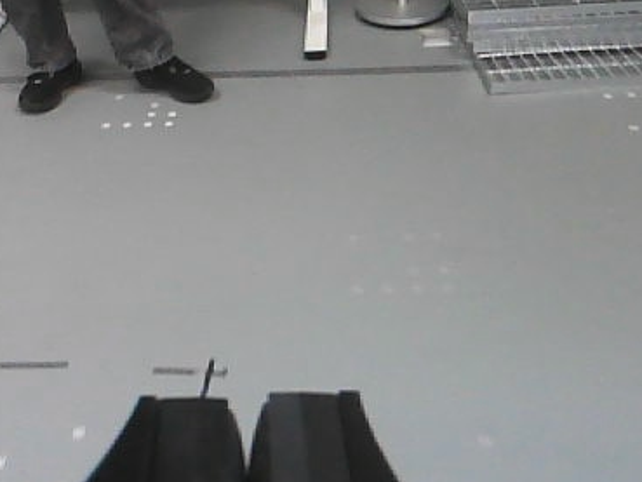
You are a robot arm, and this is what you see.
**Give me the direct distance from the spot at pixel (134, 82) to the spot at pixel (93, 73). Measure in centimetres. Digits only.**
15

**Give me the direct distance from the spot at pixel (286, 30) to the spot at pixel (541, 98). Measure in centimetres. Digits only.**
80

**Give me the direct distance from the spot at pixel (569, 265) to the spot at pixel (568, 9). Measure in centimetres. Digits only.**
91

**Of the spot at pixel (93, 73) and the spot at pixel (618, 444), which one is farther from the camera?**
spot at pixel (93, 73)

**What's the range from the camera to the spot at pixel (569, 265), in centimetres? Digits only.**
160

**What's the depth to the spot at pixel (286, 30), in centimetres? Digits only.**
254

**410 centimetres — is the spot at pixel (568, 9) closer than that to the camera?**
Yep

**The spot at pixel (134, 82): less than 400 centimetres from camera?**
Yep

